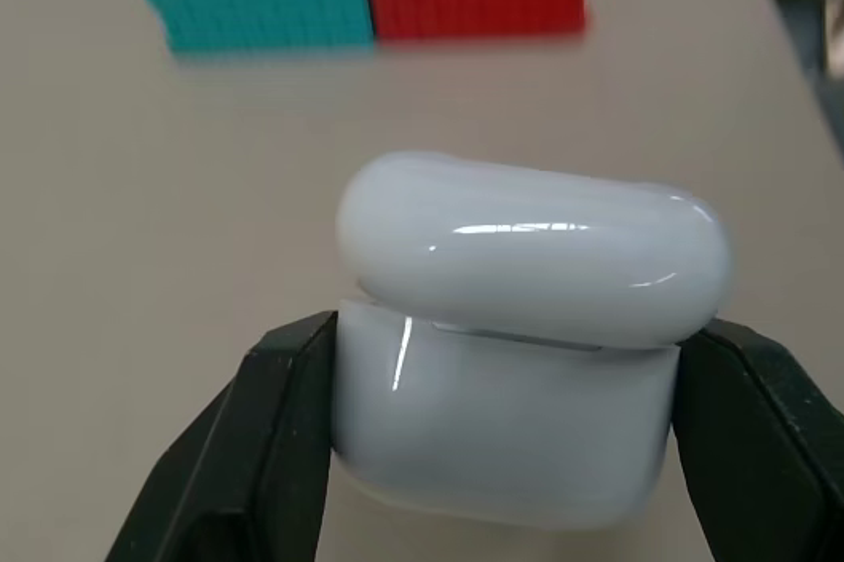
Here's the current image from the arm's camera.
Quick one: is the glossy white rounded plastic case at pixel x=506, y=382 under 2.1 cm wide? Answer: No
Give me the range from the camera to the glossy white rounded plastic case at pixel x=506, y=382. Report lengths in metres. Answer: I'd say 0.086 m.
